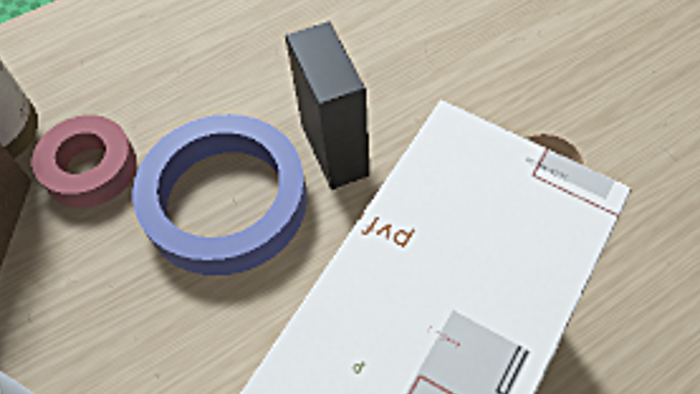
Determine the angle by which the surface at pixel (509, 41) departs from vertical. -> 90 degrees
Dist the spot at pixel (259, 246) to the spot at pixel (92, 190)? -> 117 millimetres
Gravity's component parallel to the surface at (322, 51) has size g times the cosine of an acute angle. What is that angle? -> 90 degrees
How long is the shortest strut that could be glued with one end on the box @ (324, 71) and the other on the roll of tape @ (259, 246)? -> 13 millimetres
